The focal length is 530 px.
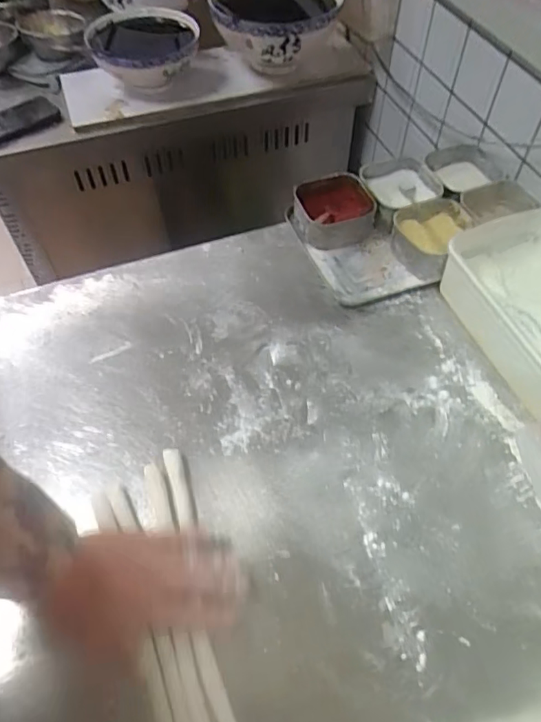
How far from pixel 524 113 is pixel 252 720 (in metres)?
0.853

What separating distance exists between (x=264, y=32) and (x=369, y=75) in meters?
0.252

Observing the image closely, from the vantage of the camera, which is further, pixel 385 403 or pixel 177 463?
pixel 385 403

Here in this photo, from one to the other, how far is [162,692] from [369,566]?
0.711 ft

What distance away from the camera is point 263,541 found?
0.533 metres

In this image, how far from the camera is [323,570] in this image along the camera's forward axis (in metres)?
0.517

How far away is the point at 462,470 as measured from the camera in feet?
1.876

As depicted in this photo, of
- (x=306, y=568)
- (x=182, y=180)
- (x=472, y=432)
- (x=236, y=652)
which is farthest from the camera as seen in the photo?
(x=182, y=180)

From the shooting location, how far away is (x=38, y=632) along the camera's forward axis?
47.3cm

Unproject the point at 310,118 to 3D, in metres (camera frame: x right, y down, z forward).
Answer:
(0.075, -0.461, 1.004)

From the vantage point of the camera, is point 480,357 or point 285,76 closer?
point 480,357

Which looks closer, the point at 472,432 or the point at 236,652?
the point at 236,652

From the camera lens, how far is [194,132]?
0.943 meters

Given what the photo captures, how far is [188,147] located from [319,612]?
811 mm

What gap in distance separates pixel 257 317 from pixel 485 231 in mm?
311

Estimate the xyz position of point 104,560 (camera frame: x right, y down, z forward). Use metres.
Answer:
(-0.148, 0.179, 0.473)

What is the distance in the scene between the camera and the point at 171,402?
2.032ft

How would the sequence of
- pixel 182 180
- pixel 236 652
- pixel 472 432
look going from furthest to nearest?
pixel 182 180 > pixel 472 432 > pixel 236 652

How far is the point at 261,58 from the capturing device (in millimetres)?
882

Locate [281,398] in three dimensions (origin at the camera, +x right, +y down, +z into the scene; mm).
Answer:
(13, 45, 627)

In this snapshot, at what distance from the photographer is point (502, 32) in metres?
0.766

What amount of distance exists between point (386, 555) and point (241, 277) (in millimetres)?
398

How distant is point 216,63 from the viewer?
0.937m
